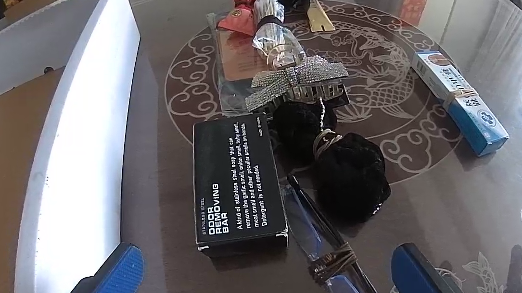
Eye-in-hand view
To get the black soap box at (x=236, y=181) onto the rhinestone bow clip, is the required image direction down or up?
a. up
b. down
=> a.
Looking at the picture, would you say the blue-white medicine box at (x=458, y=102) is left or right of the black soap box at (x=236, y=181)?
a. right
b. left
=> a.
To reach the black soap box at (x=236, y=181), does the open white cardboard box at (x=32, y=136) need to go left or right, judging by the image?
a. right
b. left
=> a.
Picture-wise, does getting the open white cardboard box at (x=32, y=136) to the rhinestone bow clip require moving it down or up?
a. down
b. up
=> b.
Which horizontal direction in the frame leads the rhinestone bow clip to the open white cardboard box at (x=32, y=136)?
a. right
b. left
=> b.
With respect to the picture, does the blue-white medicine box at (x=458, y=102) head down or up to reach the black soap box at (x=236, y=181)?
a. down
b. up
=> a.
